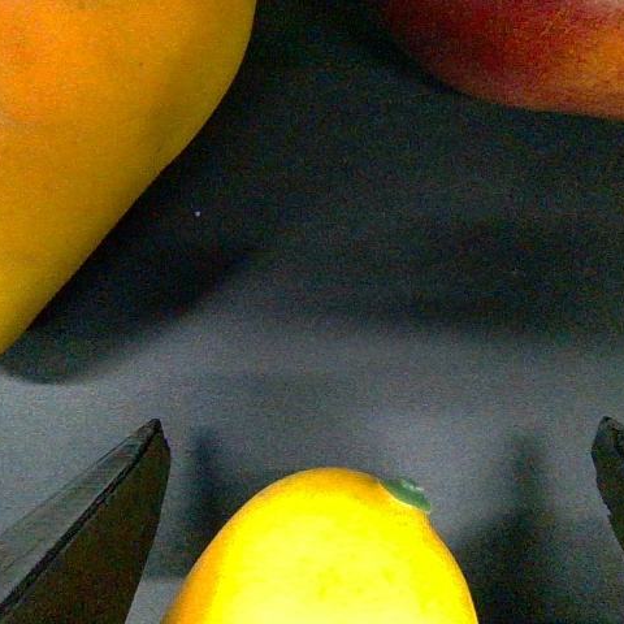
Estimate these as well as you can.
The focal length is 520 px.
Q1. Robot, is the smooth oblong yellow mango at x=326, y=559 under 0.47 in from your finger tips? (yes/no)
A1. no

